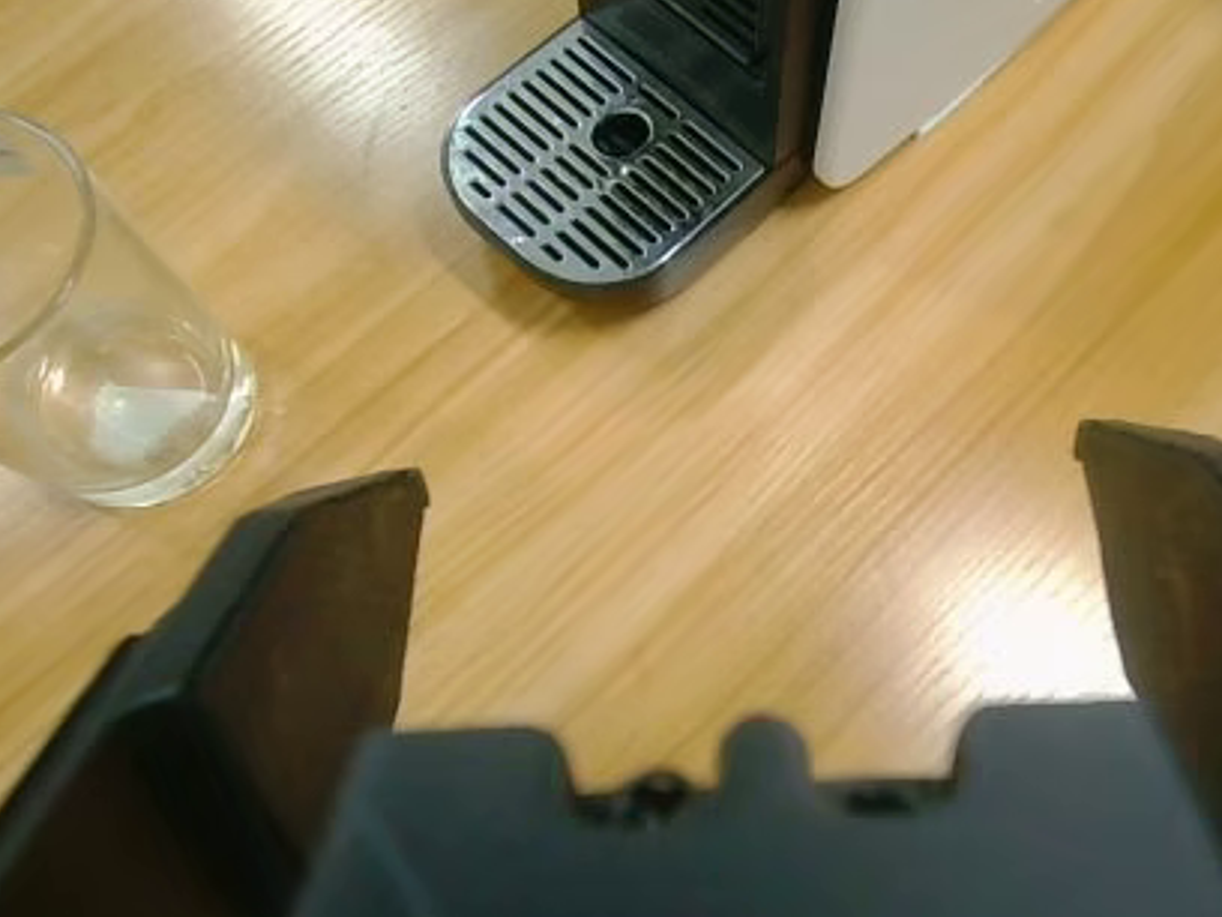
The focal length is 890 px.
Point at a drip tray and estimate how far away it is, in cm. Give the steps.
Pixel: (588, 169)
Edge pixels: (516, 259), (663, 85)
Size in the image = √((663 − 516)² + (259 − 85)²) = 228 px
Actual size ≈ 7.4 cm
Distance = focal length × actual size / size in the image = 890 × 7.4 / 228 = 28.9 cm
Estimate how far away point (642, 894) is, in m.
0.049
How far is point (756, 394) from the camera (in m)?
0.279
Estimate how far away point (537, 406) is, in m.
0.274
